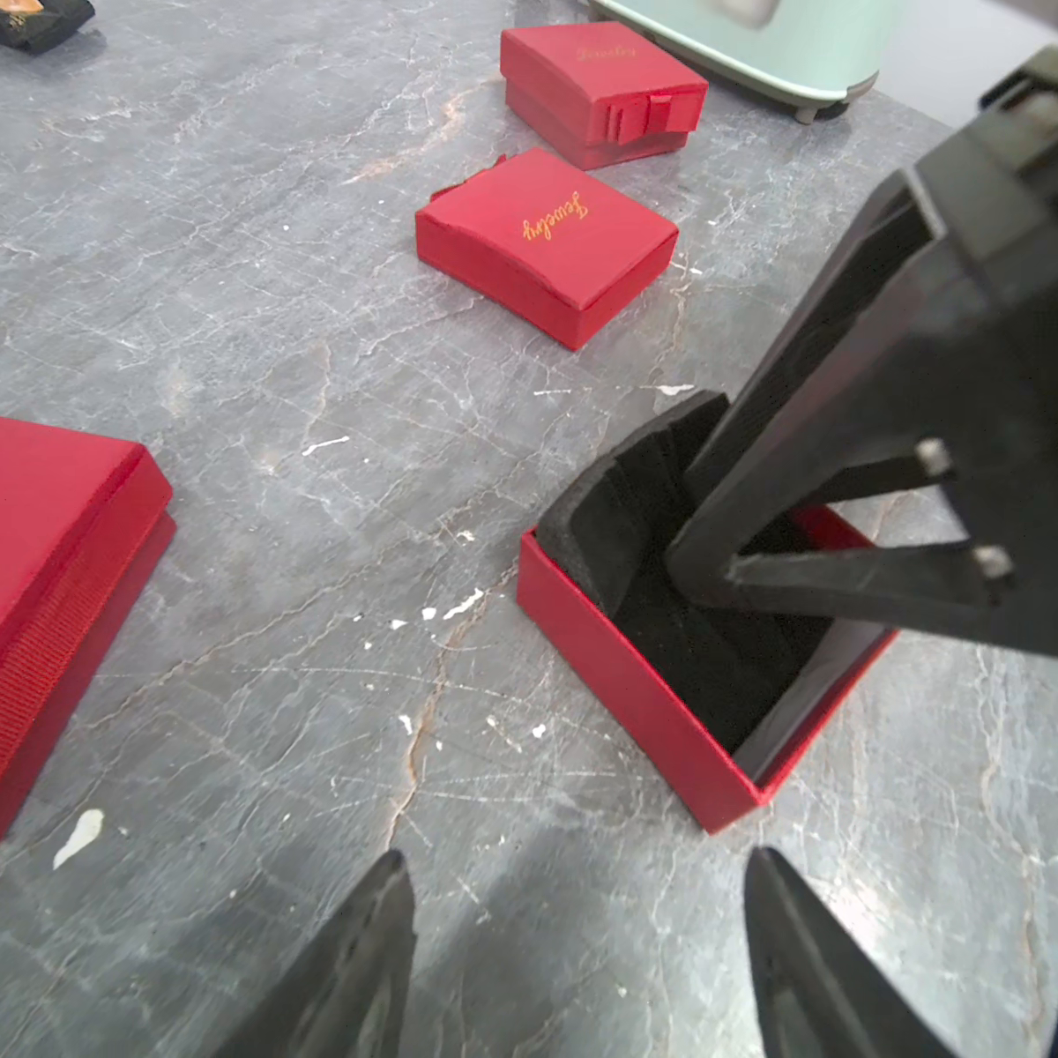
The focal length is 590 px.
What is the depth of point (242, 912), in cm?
12.8
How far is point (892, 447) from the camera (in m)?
0.09
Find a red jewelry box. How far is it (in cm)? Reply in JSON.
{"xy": [596, 90], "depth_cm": 30.2}
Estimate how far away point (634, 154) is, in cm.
34.2
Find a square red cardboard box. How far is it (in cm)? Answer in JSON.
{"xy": [532, 233], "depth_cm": 25.2}
